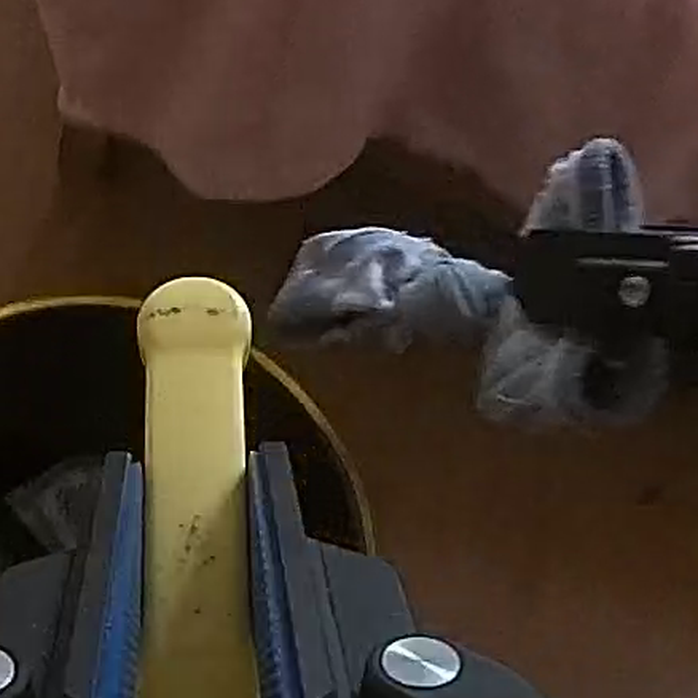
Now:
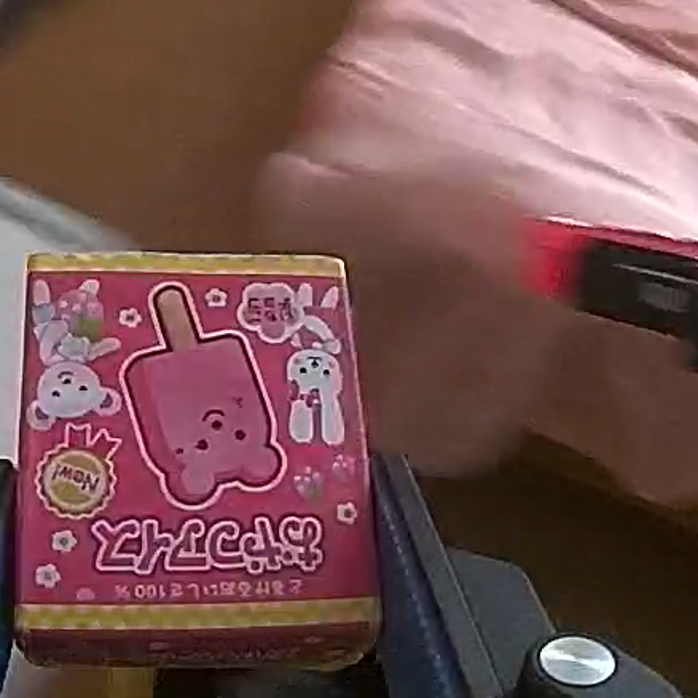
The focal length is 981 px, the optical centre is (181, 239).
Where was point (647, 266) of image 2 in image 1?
moved
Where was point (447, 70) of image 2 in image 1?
out of view
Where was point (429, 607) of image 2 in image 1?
on the gripper
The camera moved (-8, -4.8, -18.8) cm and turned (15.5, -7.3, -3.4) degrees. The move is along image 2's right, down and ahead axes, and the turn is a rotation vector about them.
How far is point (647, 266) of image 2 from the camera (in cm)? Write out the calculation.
In image 1: it moved, so can't triangulate
Estimated depth: about 20.2 cm
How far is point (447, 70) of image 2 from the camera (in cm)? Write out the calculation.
In image 1: out of view, so can't triangulate
Estimated depth: about 72.0 cm
